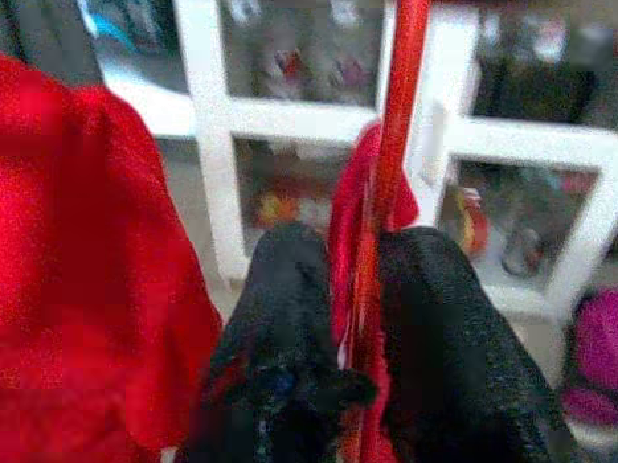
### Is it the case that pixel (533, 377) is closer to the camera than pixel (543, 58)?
Yes

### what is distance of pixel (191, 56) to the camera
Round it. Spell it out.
Twenty-nine inches

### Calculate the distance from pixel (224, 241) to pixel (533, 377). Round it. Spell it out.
Thirty-seven inches

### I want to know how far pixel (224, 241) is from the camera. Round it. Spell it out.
Thirty-nine inches

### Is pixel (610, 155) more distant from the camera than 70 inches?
No

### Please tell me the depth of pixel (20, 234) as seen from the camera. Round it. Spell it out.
Ten inches

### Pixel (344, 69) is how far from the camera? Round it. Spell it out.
Thirty-one inches

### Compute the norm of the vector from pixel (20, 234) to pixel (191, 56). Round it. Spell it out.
Twenty-two inches

